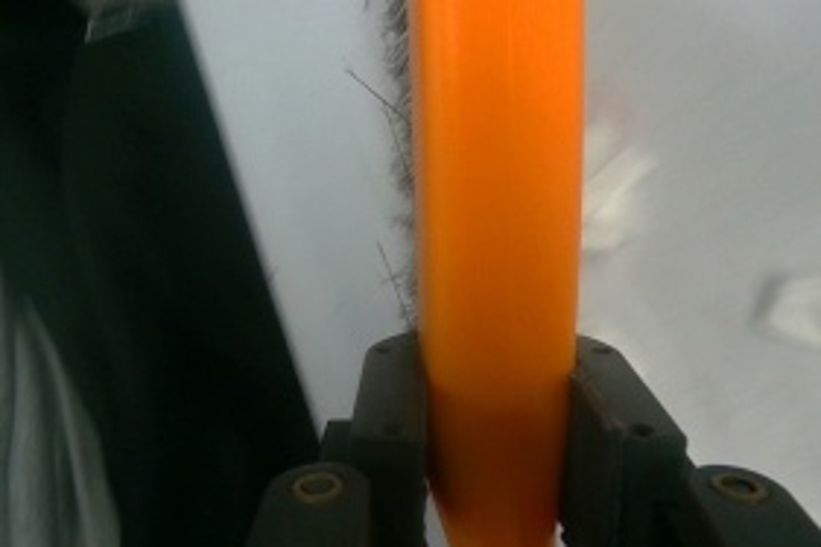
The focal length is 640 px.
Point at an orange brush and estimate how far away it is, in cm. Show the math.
Location: (501, 220)
Opposite edges: (423, 351), (575, 350)
Span in pixels = sqrt((575 - 423)**2 + (351 - 350)**2) = 152 px
Actual span ~ 2.2 cm
Distance = focal length * actual span / span in pixels = 640 * 2.2 / 152 = 9.3 cm
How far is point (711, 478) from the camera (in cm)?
7.3
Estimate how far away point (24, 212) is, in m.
0.273
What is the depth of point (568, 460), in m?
0.092
